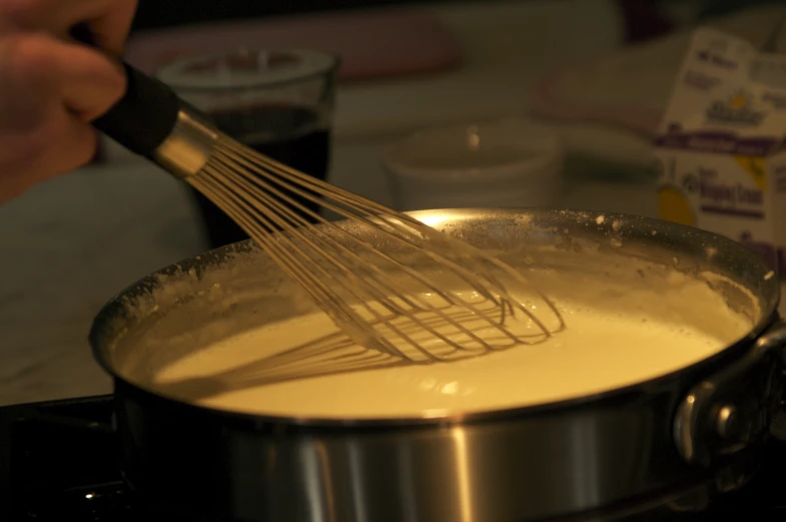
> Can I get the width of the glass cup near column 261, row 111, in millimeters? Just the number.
100
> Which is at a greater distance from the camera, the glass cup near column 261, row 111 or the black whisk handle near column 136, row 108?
glass cup
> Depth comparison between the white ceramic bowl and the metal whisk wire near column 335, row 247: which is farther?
white ceramic bowl
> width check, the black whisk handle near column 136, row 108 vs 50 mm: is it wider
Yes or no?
no
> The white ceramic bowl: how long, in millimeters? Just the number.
99
